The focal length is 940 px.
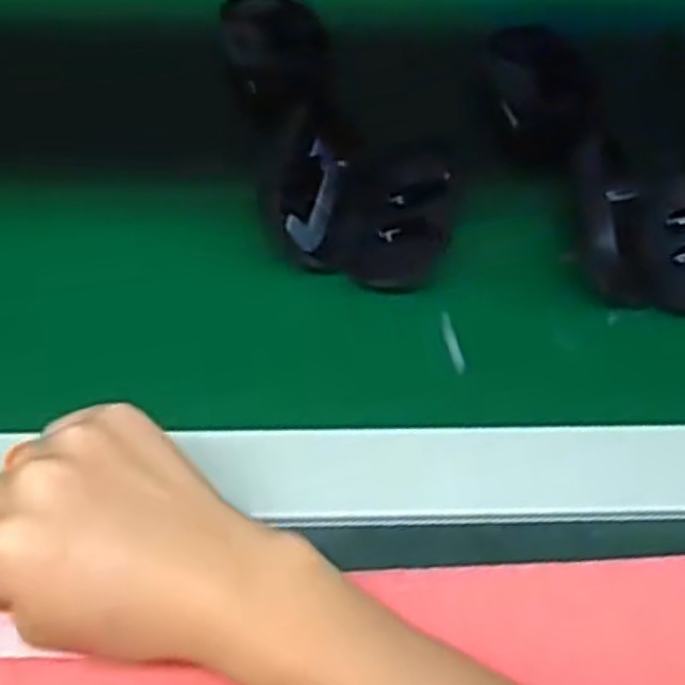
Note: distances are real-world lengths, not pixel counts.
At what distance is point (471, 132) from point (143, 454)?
267mm

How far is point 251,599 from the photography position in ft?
1.09

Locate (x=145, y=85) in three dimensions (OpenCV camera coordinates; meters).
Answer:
(-0.120, -0.158, 0.557)

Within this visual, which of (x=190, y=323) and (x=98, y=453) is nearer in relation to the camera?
(x=98, y=453)

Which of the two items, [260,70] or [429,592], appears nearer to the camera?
[429,592]

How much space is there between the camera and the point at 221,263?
0.58m

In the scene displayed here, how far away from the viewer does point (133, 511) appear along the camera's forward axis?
0.33 m

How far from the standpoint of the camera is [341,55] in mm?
509

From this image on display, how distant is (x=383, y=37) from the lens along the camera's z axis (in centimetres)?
51.2

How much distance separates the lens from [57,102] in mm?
554

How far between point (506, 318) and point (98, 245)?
0.26 m

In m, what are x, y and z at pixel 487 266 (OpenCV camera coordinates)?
(0.081, -0.044, 0.519)

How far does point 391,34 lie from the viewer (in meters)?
0.52

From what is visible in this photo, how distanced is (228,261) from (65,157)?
0.12m

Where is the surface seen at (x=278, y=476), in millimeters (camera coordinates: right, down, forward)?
(-28, 57, 422)

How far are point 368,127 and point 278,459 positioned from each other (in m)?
0.19

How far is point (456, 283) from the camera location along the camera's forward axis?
53.0cm

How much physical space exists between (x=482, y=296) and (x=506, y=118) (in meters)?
0.10

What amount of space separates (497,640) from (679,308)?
0.618 feet

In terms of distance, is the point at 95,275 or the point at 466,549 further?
the point at 95,275

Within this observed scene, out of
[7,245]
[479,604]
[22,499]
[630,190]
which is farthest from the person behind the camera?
[7,245]

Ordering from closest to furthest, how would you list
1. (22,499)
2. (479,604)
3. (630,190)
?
1. (22,499)
2. (479,604)
3. (630,190)

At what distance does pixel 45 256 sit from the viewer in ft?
1.89
